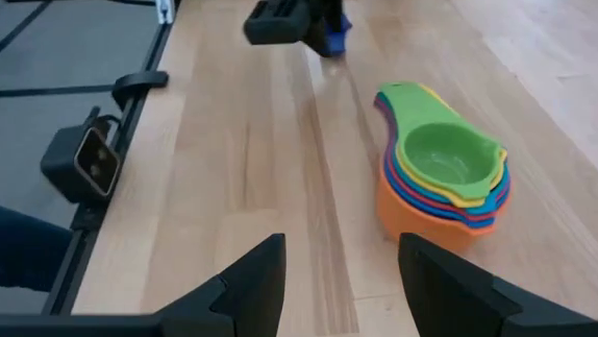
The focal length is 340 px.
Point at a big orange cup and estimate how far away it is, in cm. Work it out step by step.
Location: (403, 218)
Opposite edges: (376, 196), (468, 246)
Apparent size = sqrt((468 - 376)^2 + (246 - 196)^2) = 105 px
Real size: about 6.8 cm
Distance from the camera = focal length * real size / apparent size = 340 * 6.8 / 105 = 22.0 cm
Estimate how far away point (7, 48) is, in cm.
227.2
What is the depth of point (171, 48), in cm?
44.3
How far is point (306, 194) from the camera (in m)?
0.28
